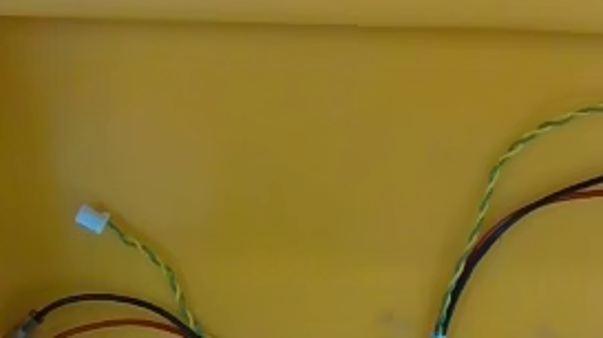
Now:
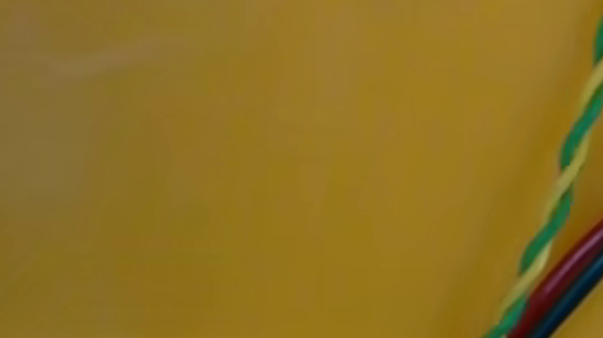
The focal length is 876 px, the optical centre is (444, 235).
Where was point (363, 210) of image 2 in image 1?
[421, 222]
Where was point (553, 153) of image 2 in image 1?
[477, 208]
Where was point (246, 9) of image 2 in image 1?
[390, 165]
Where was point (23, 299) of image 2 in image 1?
[313, 248]
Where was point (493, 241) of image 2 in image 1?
[460, 232]
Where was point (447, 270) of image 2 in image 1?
[446, 241]
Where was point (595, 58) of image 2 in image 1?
[489, 180]
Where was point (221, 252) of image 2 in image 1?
[377, 234]
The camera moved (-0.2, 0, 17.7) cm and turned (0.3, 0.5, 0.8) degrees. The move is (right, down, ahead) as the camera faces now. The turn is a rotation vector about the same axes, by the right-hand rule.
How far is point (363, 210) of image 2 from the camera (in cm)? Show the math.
In image 1: (421, 222)
Lens distortion: small
Corrected for the turn = (421, 222) rotated by (-0.3, -0.5, -0.8) degrees = (413, 227)
Disparity in x = 413 − 363 = 50 px
Pixels from centre = 413 − 444 = -31 px
Depth = (focal length × move right − pixels from centre × move ahead) / disparity = (876 × (-0.2) − (-31) × 17.7) / 50 = (-175.2 − (-548.7)) / 50 = 373.5 / 50 = 7.5 cm
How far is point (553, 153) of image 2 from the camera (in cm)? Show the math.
In image 1: (477, 208)
Lens distortion: small
Corrected for the turn = (477, 208) rotated by (-0.3, -0.5, -0.8) degrees = (469, 212)
Disparity in x = 469 − 553 = -84 px
Pixels from centre = 469 − 444 = 25 px
Depth = (focal length × move right − pixels from centre × move ahead) / disparity = (876 × (-0.2) − 25 × 17.7) / (-84) = (-175.2 − 442.5) / (-84) = -617.7 / (-84) = 7.4 cm
